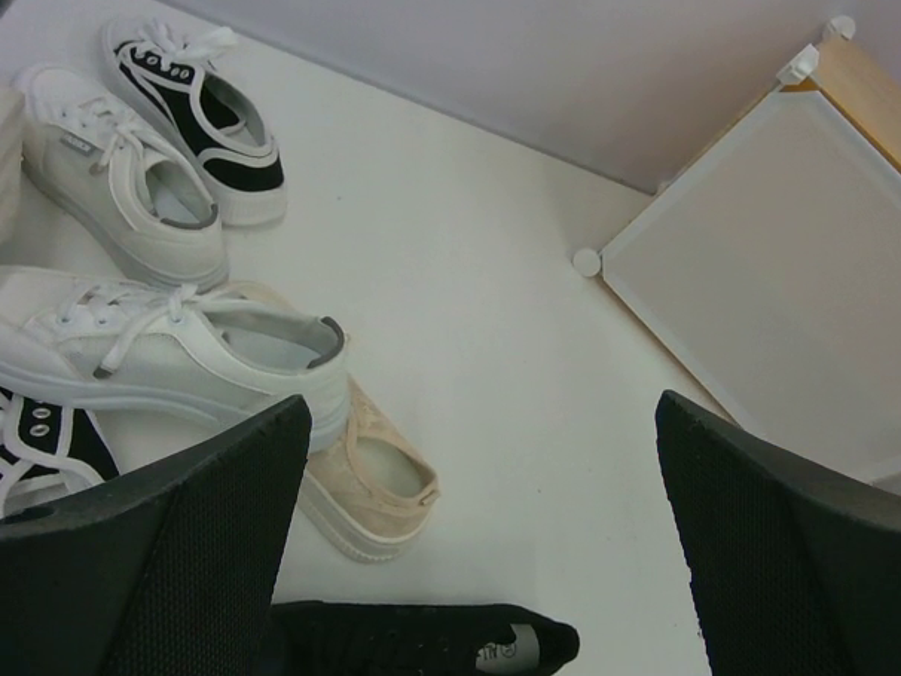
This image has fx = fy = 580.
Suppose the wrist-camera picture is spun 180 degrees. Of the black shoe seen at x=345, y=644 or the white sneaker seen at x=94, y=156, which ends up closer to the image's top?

The black shoe.

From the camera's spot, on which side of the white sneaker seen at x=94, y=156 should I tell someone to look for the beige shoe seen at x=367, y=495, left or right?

Right.

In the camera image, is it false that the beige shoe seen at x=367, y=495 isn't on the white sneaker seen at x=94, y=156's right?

Yes.

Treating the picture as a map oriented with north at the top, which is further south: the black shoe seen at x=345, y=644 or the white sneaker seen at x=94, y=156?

The black shoe.

